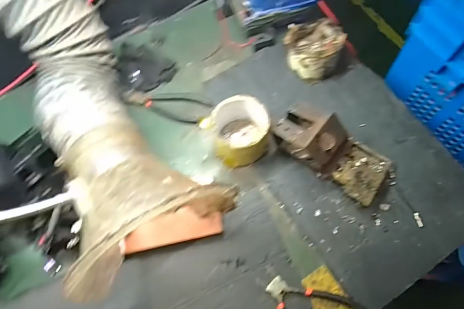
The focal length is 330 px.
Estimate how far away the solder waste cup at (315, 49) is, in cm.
55.5
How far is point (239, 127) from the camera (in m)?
0.463
